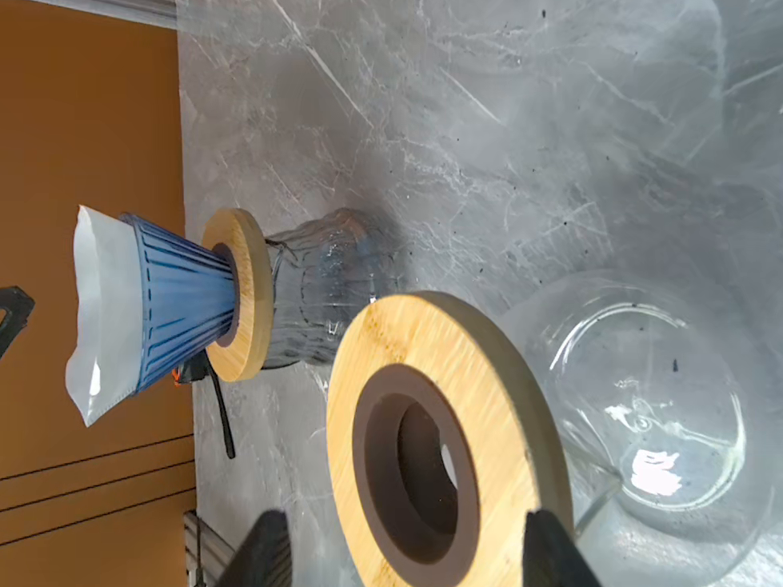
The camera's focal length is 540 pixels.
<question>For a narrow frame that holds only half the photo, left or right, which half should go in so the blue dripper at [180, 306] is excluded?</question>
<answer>right</answer>
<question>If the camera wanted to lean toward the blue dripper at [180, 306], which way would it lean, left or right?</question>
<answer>left</answer>
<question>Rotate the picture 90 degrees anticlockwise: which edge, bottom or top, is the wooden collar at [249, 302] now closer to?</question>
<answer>bottom</answer>
